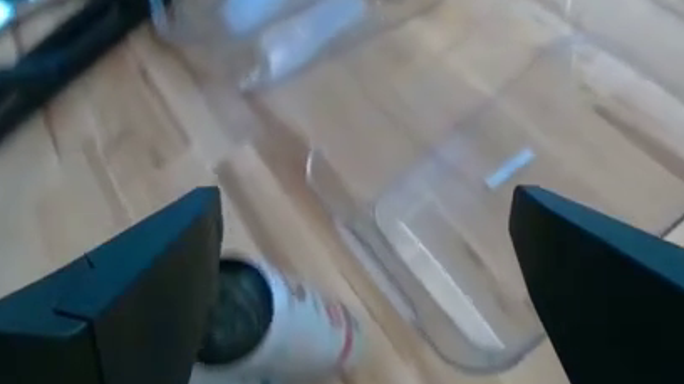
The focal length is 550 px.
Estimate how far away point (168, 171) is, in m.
0.514
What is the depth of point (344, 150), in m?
0.459
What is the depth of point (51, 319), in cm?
5.7
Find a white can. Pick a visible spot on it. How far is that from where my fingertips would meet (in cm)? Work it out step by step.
Where the fingertips would meet: at (374, 206), depth: about 10.9 cm
White can: at (309, 346), depth: about 29.8 cm
Forward = object depth - fingertip depth = 29.8 - 10.9 = 18.9 cm
Right of the fingertips: about -1.7 cm
Down from the fingertips: about 10.9 cm
Distance = sqrt(forward^2 + right^2 + down^2) = sqrt(18.9^2 + (-1.7)^2 + 10.9^2) = 21.9 cm
